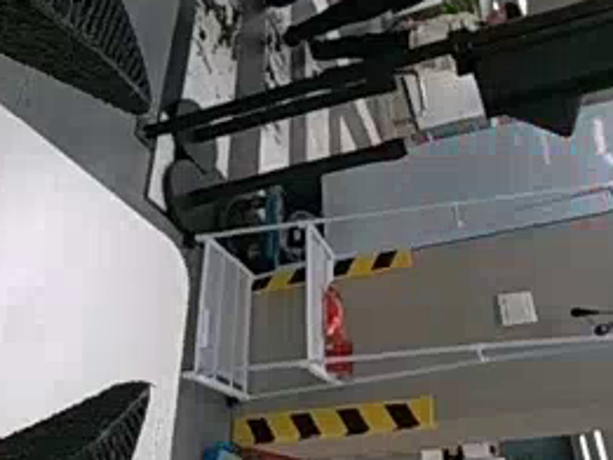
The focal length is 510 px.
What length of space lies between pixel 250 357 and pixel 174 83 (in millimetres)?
1187

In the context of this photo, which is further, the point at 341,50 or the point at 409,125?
the point at 409,125

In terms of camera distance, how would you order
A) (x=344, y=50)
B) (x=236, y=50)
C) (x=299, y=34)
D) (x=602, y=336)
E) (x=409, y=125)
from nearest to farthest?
1. (x=602, y=336)
2. (x=236, y=50)
3. (x=299, y=34)
4. (x=344, y=50)
5. (x=409, y=125)

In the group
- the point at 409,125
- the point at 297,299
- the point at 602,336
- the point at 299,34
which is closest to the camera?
the point at 602,336

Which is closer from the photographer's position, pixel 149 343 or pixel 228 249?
pixel 149 343

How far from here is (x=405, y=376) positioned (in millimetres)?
1842

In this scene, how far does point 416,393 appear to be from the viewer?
1812mm

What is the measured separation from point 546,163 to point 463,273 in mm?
621

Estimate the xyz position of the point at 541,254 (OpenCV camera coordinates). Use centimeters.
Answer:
(91.0, 9.5, 188.9)

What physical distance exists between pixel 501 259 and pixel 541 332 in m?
0.326

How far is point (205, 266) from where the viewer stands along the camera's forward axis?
1.971 m

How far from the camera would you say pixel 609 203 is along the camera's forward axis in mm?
1906

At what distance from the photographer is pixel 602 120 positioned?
2095mm

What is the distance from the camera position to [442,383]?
5.865ft

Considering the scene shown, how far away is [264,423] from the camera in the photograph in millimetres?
1984

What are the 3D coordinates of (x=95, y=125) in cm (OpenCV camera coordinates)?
(-66.8, -33.2, 169.9)

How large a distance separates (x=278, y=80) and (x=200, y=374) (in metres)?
2.310

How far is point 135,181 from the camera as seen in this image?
5.953ft

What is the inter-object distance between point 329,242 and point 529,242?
843mm

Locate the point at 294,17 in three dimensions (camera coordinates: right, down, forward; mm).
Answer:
(-87, -1755, 4280)

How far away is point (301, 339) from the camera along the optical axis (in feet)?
6.844

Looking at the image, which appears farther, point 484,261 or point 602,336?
point 484,261

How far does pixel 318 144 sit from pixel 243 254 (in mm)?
1994
